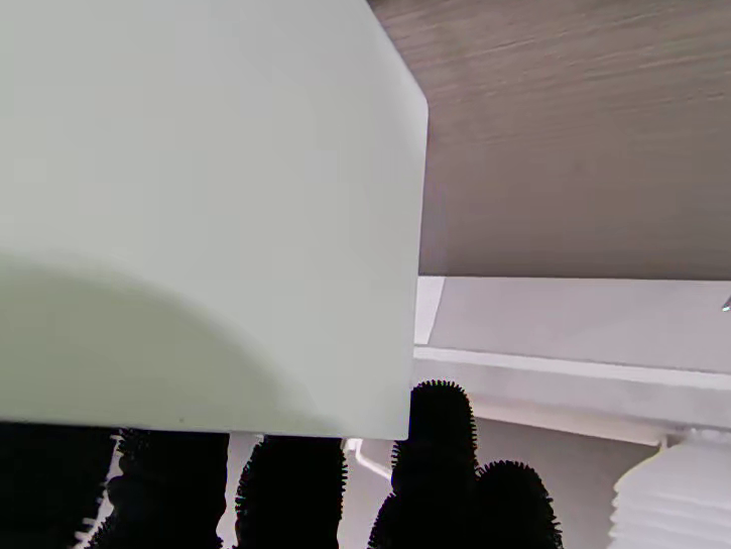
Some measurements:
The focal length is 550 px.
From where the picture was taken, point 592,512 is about 32.7 cm away.
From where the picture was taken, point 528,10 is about 17.9 cm away.
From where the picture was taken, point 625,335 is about 37.0 cm away.
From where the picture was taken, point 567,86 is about 21.0 cm away.
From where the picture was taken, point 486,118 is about 23.4 cm away.
